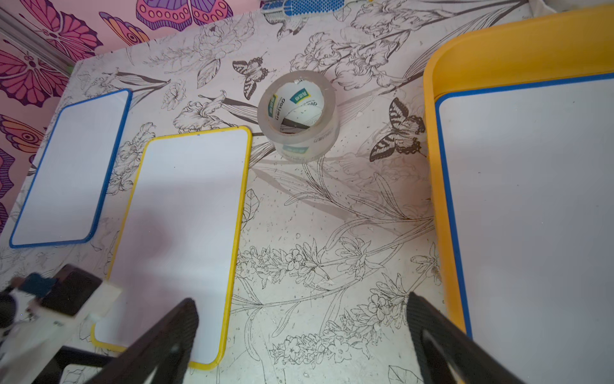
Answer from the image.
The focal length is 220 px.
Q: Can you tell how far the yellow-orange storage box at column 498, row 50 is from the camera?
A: Estimated at 21.5 cm.
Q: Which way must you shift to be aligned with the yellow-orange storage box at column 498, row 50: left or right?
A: Should be right.
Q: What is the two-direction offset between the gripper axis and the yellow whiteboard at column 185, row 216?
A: Shift 17.5 cm left and 9.2 cm down.
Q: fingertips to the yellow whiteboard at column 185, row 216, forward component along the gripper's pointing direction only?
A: Roughly 20.8 cm ahead of the tips.
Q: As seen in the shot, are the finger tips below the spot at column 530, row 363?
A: No.
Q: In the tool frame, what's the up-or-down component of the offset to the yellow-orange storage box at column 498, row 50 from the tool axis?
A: Target offset 10.7 cm up.
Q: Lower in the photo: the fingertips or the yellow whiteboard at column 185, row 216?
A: In the photo, the fingertips appear lower than the yellow whiteboard at column 185, row 216.
